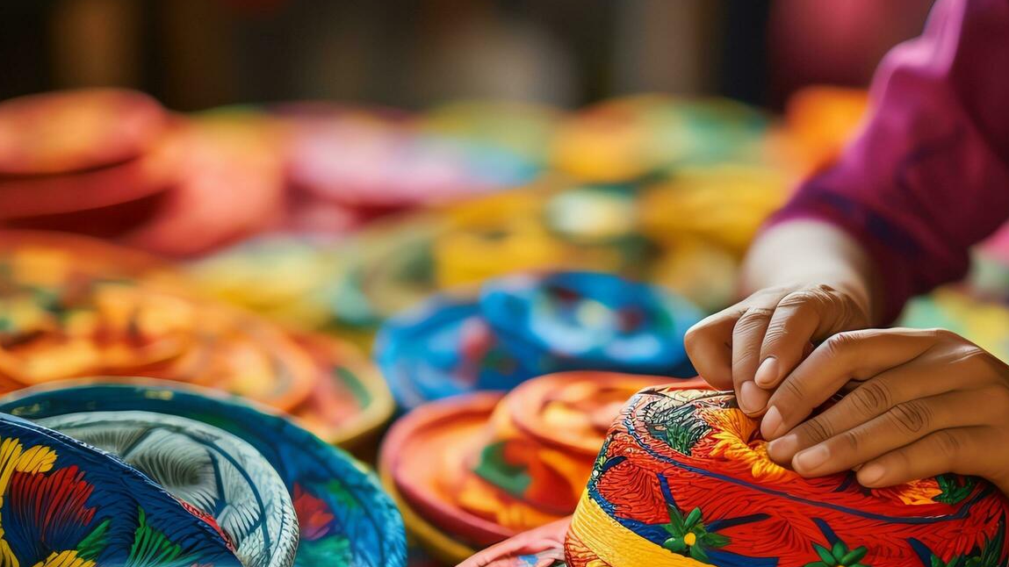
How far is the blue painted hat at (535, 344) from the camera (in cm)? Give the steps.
Edge pixels: (374, 352), (703, 313)
True size ~ 39.4 cm
Size in pixels = sqrt((703 - 374)**2 + (352 - 313)**2) = 331 px
Focal length ~ 1250 px
Depth = focal length * true size / size in pixels = 1250 * 39.4 / 331 = 148.8 cm
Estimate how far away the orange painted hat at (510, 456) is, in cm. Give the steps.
Edge pixels: (394, 498), (676, 380)
True size ~ 28.1 cm
Size in pixels = sqrt((676 - 394)**2 + (498 - 380)**2) = 306 px
Depth = focal length * true size / size in pixels = 1250 * 28.1 / 306 = 114.8 cm
